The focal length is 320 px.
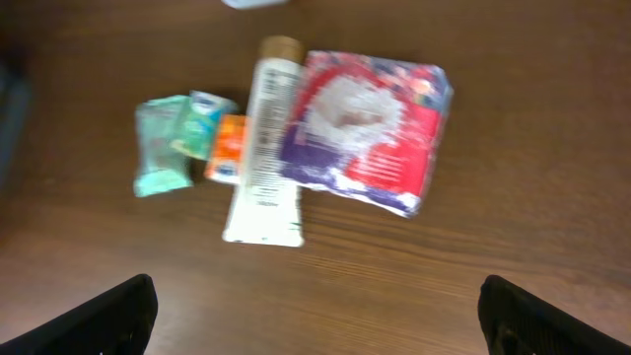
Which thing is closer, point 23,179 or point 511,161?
point 511,161

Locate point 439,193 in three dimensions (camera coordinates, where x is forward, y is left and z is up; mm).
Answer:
(296, -117, -16)

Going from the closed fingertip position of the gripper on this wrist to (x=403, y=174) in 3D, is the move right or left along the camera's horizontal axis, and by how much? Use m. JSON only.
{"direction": "right", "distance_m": 0.072}

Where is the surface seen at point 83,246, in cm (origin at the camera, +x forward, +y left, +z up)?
(43.0, 31.1, -9.5)

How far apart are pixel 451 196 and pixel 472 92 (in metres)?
0.104

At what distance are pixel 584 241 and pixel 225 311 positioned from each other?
33.7 centimetres

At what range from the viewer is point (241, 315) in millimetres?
336

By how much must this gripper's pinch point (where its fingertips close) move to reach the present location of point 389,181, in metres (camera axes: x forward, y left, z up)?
(0.158, -0.061, 0.030)

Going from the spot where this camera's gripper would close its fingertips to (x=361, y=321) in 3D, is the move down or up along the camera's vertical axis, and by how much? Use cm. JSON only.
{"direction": "down", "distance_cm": 10.0}

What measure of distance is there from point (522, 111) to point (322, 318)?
266 millimetres

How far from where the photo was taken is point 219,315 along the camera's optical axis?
34.4 cm

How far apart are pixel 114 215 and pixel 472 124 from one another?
44.3 cm

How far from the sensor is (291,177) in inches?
11.50

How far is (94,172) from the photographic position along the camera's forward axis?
0.452 metres

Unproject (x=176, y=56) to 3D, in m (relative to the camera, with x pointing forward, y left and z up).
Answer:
(0.445, 0.190, 0.167)

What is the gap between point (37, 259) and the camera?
17.82 inches

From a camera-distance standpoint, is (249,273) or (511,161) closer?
(511,161)

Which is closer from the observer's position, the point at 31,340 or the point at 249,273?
the point at 31,340

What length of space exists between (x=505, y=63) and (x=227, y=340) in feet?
1.288

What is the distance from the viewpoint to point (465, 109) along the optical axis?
0.304 metres

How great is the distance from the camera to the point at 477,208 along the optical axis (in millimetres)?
283

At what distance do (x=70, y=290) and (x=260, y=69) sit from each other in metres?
0.386

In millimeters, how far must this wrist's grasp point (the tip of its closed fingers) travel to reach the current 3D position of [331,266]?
228

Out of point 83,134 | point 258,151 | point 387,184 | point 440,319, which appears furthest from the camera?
point 83,134

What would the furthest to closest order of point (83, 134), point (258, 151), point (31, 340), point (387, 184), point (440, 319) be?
point (83, 134)
point (258, 151)
point (440, 319)
point (387, 184)
point (31, 340)

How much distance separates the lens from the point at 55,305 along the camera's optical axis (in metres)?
0.424

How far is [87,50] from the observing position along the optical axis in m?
0.515
